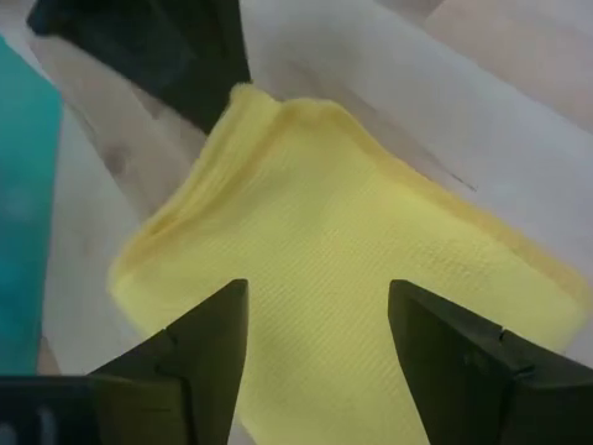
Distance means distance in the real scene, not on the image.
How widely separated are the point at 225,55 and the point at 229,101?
0.016 meters

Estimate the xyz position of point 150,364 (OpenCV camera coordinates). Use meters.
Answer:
(-0.023, 0.022, 0.061)

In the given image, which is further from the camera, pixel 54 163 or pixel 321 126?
pixel 54 163

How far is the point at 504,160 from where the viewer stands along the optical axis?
17.3 cm

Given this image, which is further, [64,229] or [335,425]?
[64,229]

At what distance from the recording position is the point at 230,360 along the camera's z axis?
0.082 m

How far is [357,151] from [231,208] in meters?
0.060

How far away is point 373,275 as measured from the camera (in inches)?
6.34

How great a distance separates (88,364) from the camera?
21.2 cm

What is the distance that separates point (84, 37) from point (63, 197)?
153 mm

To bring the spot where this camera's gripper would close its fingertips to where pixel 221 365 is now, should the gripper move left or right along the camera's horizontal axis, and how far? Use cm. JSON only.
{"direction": "left", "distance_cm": 2.1}

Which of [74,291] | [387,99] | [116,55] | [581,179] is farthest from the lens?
[74,291]

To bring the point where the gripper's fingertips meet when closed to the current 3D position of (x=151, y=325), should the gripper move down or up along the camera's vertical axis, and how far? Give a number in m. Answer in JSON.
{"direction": "down", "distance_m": 0.027}

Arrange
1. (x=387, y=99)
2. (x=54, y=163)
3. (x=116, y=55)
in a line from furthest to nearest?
(x=54, y=163) > (x=387, y=99) > (x=116, y=55)

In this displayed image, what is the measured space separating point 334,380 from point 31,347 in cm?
18.3

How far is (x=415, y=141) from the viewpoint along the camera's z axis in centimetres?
18.8

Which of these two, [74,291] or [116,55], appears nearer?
[116,55]

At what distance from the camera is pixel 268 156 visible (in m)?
0.173

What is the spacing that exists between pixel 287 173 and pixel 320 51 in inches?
3.43

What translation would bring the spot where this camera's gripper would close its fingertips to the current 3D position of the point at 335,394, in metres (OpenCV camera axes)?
(0.008, 0.047, 0.044)

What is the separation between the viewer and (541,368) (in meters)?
0.061

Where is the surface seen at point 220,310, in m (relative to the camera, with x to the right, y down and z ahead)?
(-0.016, 0.018, 0.083)

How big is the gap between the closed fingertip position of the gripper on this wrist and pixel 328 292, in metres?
0.055

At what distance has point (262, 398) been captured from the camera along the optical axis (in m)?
0.160

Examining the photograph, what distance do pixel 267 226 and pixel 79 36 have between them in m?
0.099

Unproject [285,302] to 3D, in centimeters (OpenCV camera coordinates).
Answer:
(-0.5, 3.3, 16.6)

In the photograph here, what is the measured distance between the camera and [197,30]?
129mm
